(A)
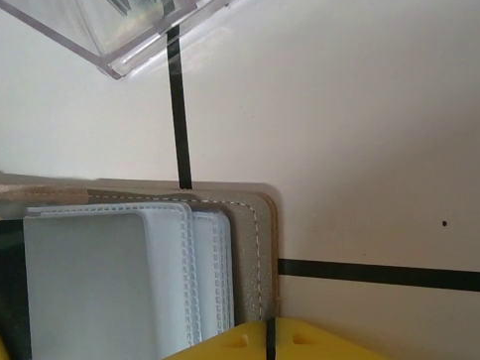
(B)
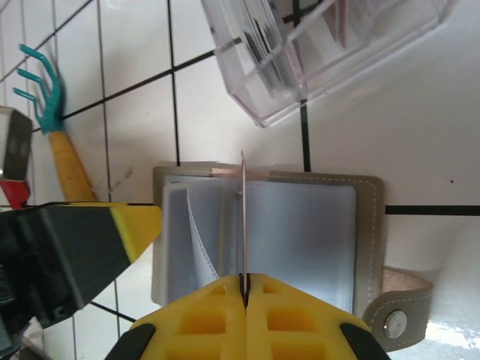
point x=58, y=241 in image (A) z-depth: 4.2 inches.
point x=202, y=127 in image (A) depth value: 3.8 inches.
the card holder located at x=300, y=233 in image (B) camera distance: 5.9 inches.
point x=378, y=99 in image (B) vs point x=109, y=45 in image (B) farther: Point x=109, y=45 in image (B).
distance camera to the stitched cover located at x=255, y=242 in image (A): 3.6 inches.
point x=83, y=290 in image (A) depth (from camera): 4.2 inches.
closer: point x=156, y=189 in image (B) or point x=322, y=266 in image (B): Point x=322, y=266 in image (B).
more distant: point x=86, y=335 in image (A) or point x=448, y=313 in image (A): Point x=86, y=335 in image (A).
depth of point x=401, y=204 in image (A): 3.0 inches.
